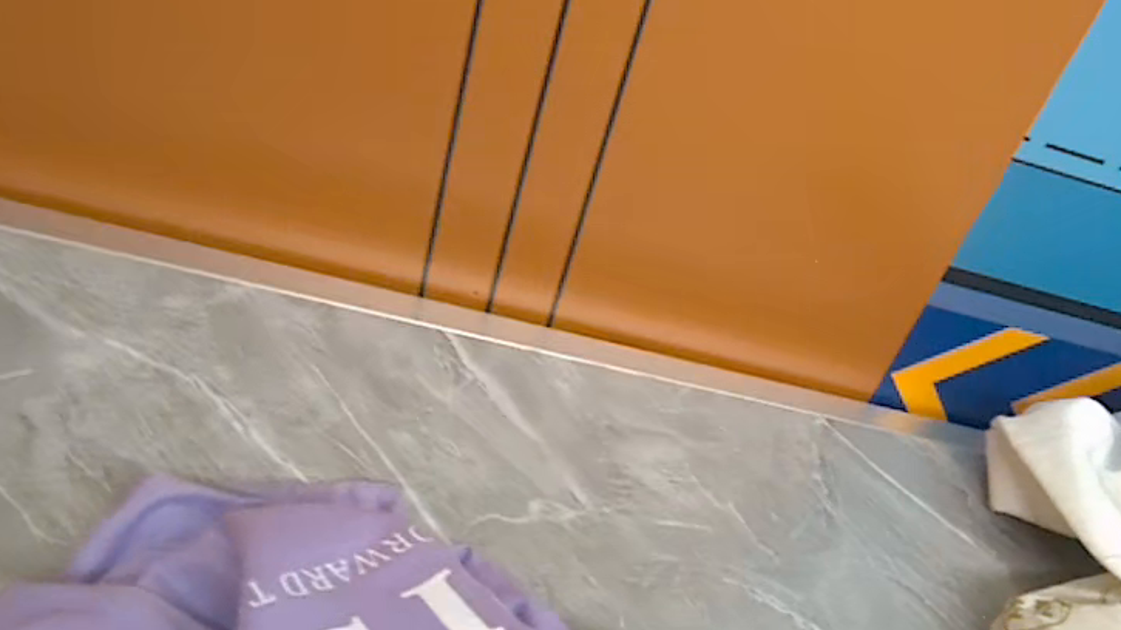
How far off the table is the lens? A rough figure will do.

14 in

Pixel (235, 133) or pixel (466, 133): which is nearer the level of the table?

Pixel (235, 133)

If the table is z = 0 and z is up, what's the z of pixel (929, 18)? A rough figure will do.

7 in

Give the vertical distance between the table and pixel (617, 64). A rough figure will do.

5 in

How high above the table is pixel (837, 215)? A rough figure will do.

3 in

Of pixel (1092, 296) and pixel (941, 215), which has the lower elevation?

Pixel (1092, 296)

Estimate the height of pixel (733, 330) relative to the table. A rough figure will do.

0 in

